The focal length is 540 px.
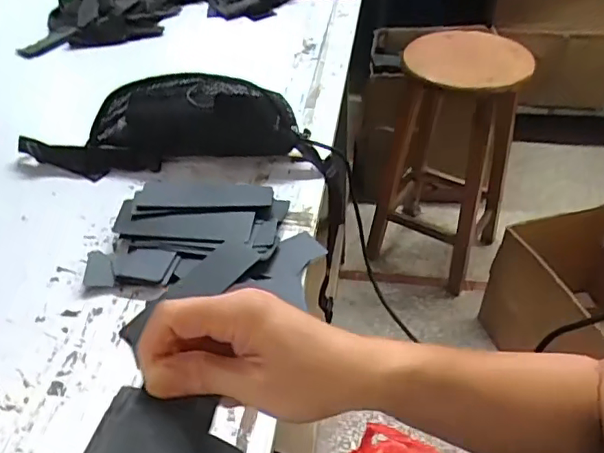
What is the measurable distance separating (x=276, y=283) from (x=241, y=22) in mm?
707

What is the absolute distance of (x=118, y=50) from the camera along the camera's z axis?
3.327 ft

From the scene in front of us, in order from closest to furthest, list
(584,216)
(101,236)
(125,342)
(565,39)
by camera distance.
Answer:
(125,342)
(101,236)
(584,216)
(565,39)

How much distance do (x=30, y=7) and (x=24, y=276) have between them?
711 millimetres

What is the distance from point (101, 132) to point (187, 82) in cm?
14.9

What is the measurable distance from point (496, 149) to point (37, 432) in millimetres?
1390

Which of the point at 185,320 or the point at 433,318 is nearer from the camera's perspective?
the point at 185,320

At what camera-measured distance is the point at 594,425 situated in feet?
1.216

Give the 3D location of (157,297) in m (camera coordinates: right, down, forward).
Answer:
(-0.145, 0.071, 0.536)

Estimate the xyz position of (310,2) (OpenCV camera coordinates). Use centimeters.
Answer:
(1.7, -46.0, 111.7)

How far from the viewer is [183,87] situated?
0.697 meters

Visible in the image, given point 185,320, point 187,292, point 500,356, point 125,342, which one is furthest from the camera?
point 187,292

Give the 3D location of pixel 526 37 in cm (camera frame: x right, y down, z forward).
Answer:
(64.5, -54.6, 160.8)

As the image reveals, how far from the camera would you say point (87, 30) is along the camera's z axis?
1.063m

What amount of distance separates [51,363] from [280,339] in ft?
0.989

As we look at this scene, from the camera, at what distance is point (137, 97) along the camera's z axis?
27.94 inches

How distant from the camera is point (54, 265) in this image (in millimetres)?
571

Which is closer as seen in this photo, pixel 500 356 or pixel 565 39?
pixel 500 356

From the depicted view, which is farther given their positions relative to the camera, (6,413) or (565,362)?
(6,413)

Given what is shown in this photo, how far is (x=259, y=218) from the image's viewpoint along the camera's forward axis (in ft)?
1.937

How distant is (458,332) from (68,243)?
1125mm

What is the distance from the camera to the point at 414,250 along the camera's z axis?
1700mm

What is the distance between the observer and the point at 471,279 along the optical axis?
1.611 meters
